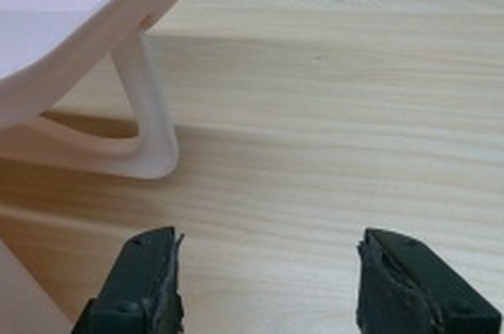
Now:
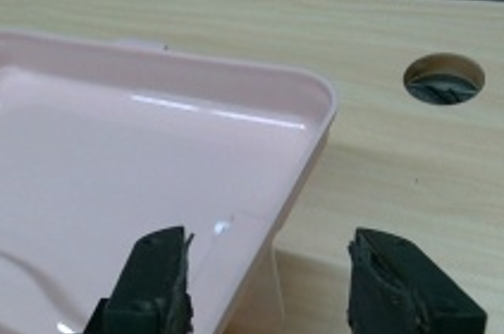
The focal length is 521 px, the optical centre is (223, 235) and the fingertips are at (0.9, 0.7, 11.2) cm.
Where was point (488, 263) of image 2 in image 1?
[386, 114]
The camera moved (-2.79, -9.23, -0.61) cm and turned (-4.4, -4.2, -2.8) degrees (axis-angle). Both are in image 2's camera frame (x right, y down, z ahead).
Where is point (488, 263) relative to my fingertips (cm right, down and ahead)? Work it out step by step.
In image 1: (386, 114)
Lens distortion: small
Corrected for the turn = (386, 114) rotated by (4.4, 4.2, 2.8) degrees = (440, 77)
Shift in y = 77 - 263 = -186 px
Pixels from centre = 77 - 235 = -158 px
Depth = (focal length * move down - pixels from centre * move ahead) / shift = (521 * (-9.23) - (-158) * (-0.61)) / (-186) = (-4808.83 - 96.38) / (-186) = -4905.21 / (-186) = 26.4 cm
Right of the camera = (x - centre x) * depth / focal length = (488 - 223) * 26.4 / 521 = 13.4 cm
Down from the camera = (y - centre y) * depth / focal length = (263 - 235) * 26.4 / 521 = 1.4 cm
Offset = (right, down, depth) - fingertips = (13.4, 1.4, 26.4) - (0.9, 0.7, 11.2) = (12.5, 0.7, 15.2) cm
Would closing now pinch that exact spot? no
